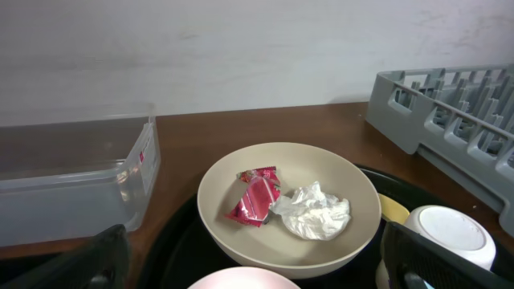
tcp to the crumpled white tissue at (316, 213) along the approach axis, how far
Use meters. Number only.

0.157

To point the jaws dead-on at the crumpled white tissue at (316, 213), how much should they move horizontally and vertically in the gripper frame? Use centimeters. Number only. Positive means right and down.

(6.5, 12.4)

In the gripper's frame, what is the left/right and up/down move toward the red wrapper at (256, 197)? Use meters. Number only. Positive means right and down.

(-0.001, 0.109)

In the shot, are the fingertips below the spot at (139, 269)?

no

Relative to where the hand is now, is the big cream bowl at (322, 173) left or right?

right

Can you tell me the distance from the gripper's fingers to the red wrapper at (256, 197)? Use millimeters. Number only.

200

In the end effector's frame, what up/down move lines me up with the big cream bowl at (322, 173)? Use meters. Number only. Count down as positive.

0.124

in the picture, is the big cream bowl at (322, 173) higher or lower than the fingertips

higher

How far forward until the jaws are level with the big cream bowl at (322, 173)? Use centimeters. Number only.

24.0

